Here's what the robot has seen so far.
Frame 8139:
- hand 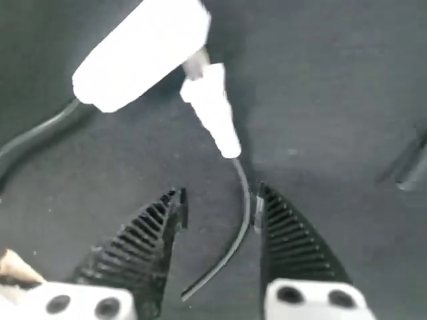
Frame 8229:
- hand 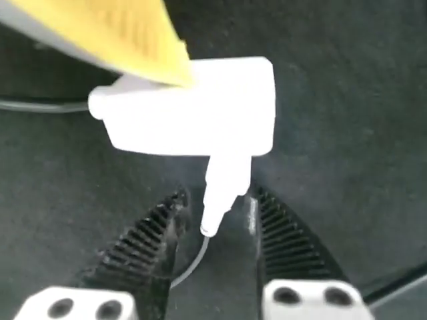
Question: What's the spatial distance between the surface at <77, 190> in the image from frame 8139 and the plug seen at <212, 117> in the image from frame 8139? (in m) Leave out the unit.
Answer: 0.101

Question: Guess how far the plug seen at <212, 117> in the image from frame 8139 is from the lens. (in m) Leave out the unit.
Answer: 0.132

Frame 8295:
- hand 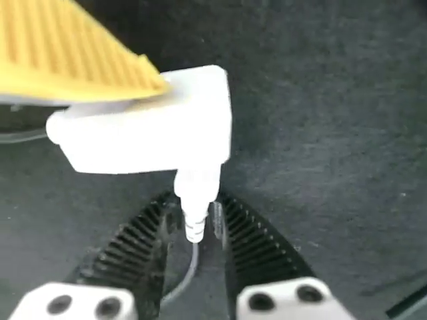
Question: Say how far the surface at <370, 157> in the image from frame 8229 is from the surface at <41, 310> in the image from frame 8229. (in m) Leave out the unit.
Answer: 0.116

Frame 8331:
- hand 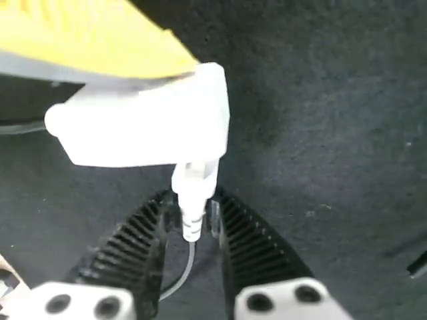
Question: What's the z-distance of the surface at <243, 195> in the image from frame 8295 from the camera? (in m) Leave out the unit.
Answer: 0.133

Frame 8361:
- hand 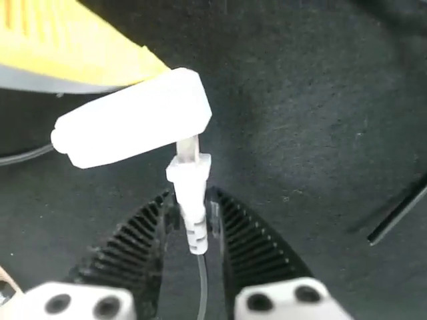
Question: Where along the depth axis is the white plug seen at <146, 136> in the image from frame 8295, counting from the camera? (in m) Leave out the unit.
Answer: 0.084

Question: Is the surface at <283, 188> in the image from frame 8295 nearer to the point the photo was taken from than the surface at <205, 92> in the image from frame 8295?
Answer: nope

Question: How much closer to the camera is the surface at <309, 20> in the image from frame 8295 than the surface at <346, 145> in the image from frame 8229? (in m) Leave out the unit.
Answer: 0.021

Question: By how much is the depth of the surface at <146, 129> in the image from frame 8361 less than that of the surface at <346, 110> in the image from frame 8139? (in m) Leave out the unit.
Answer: 0.045

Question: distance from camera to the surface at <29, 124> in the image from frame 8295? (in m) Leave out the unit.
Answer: 0.133

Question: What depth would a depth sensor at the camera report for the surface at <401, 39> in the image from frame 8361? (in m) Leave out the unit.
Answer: 0.125

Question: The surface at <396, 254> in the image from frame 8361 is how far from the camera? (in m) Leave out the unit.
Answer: 0.181

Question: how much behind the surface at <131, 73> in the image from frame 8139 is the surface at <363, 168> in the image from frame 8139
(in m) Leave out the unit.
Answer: 0.037

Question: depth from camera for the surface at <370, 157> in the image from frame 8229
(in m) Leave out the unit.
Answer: 0.117

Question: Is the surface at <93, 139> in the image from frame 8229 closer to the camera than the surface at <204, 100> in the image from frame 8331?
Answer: nope

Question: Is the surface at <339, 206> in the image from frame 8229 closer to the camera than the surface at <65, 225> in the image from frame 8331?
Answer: yep

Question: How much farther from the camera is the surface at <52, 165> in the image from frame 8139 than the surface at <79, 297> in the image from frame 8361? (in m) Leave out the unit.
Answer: 0.100

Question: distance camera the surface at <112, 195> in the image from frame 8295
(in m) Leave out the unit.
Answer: 0.145

